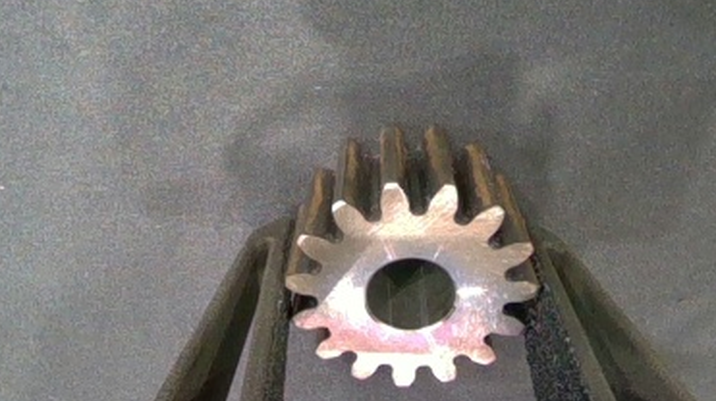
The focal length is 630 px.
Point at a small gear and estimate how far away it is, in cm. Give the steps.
Pixel: (412, 286)
Edge pixels: (354, 142), (452, 377)
Apparent size = √((452 − 354)² + (377 − 142)²) = 255 px
Actual size ≈ 4.6 cm
Depth = focal length × actual size ÷ apparent size = 630 × 4.6 ÷ 255 = 11.4 cm
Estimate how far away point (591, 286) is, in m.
0.103
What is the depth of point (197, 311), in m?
0.139
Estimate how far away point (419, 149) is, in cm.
11.5
